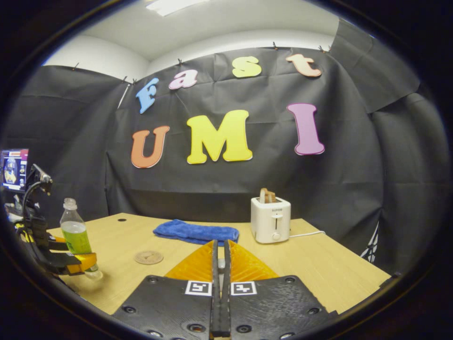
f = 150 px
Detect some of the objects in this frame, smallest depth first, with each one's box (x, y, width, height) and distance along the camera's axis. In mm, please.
round wooden coaster: [134, 250, 29, 14], 362 mm
white toaster: [251, 197, 40, 47], 472 mm
blue towel: [153, 219, 86, 27], 586 mm
pink letter: [287, 103, 38, 52], 634 mm
yellow letter: [187, 110, 65, 54], 785 mm
yellow letter: [232, 56, 30, 22], 822 mm
orange letter: [131, 126, 39, 42], 921 mm
pink letter: [168, 69, 30, 21], 949 mm
blue letter: [136, 78, 23, 36], 1052 mm

